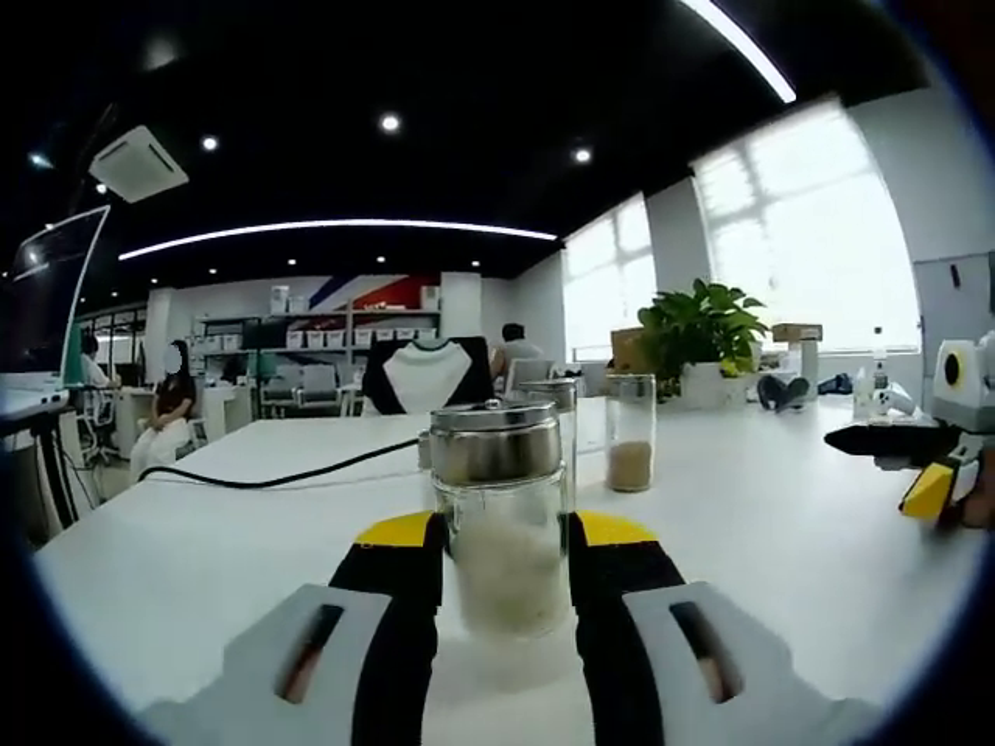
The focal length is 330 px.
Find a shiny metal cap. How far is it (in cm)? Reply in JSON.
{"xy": [488, 443], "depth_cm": 8.7}
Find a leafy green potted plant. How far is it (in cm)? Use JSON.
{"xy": [700, 338], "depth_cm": 74.0}
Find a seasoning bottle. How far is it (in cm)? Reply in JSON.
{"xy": [630, 404], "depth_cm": 30.1}
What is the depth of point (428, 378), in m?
1.093
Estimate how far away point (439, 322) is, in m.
4.947
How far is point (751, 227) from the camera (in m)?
1.777
